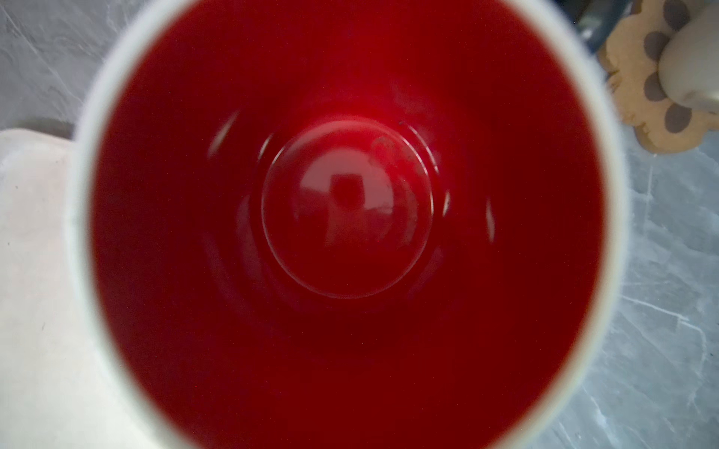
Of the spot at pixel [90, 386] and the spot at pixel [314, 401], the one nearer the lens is the spot at pixel [314, 401].
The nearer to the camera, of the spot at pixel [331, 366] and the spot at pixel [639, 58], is the spot at pixel [331, 366].
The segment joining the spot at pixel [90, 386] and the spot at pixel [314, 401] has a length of twenty-three centimetres.
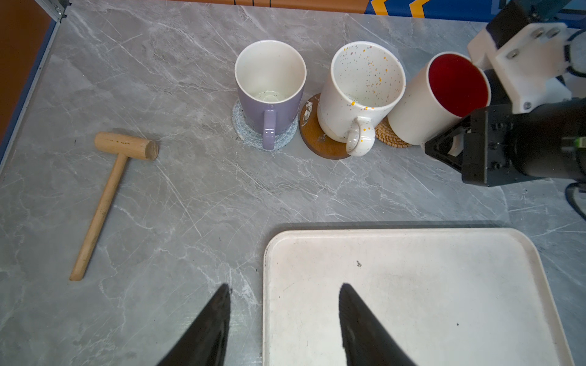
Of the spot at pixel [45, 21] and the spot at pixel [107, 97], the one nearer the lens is the spot at pixel [107, 97].
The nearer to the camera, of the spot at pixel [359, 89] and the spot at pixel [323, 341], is the spot at pixel [323, 341].
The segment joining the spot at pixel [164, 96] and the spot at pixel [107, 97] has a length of nine centimetres.
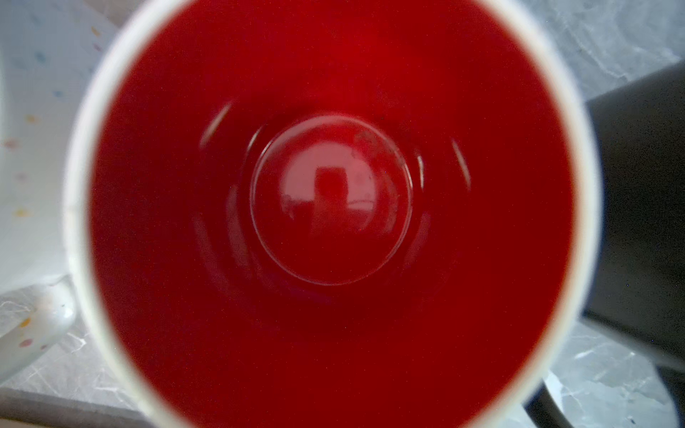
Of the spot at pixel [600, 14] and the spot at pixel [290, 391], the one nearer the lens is the spot at pixel [290, 391].
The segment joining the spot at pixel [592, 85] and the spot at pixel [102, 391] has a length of thirty-five centimetres.
